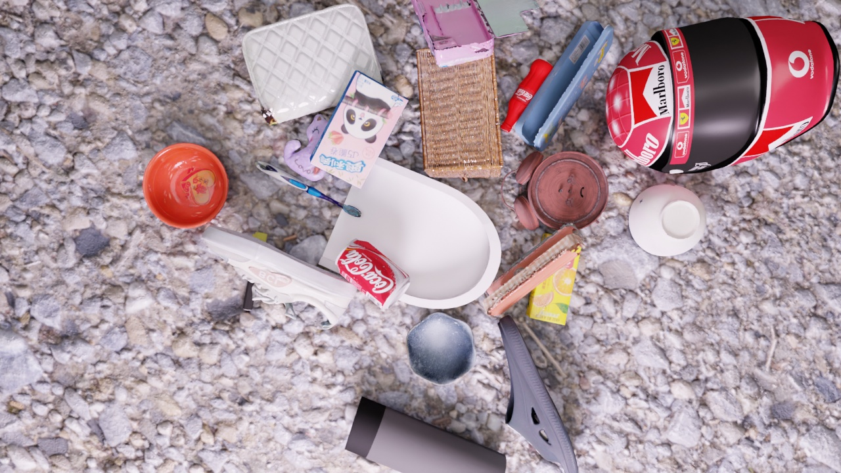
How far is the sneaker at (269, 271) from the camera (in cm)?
90.5
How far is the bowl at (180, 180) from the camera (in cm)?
93.4
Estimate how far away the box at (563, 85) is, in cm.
91.3
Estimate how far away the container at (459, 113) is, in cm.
89.6
